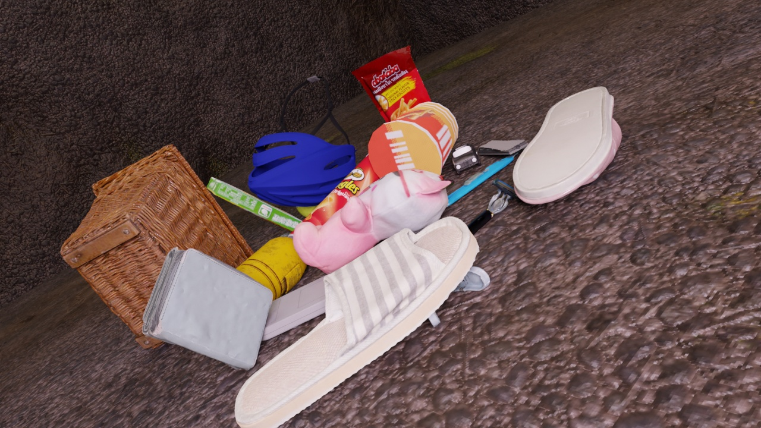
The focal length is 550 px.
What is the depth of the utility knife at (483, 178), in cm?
77.9
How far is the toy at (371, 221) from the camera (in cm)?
70.5
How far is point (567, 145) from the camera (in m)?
0.623
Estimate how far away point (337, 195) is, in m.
0.855
